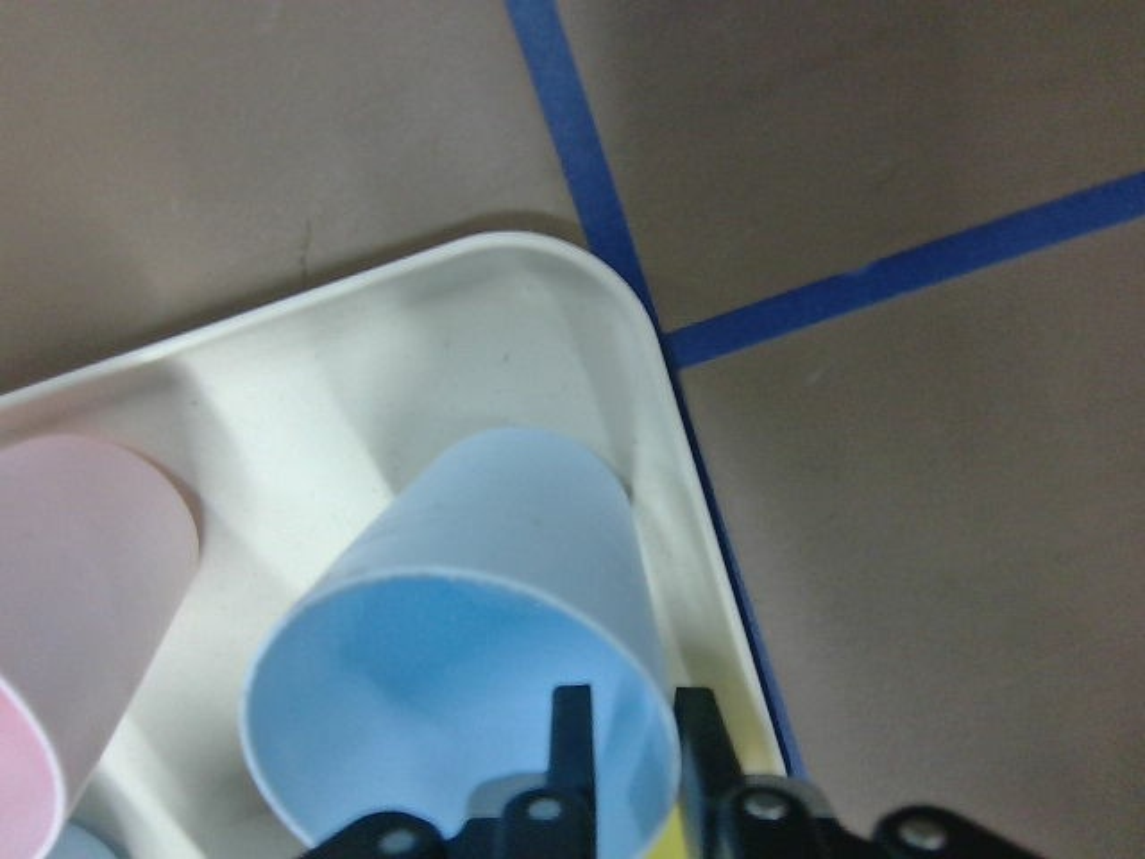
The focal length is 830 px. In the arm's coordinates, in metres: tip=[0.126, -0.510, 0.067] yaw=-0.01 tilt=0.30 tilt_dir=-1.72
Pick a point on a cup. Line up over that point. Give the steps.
Cup: at (399, 693)
Where the gripper would land: (641, 730)
Offset right in the image ≈ -0.050 m
Offset up in the image ≈ -0.003 m
Image right, in the arm's axes = (cos(yaw), sin(yaw)) = (cos(-0.01), sin(-0.01)) = (1.000, -0.010)
Image up, in the arm's axes = (-sin(yaw), cos(yaw)) = (0.010, 1.000)
Move = offset right × image right + offset up × image up = -0.050 × (1.000, -0.010) + (-0.003) × (0.010, 1.000) = (-0.050, -0.003) m
Goal = tip + move = (0.126, -0.510) + (-0.050, -0.003) = (0.076, -0.513) m
Length of the move = √((-0.050)² + (-0.003)²) = 0.050 m
Lined up before moving (within 0.02 m)? 0.050 ≥ 0.02, so no
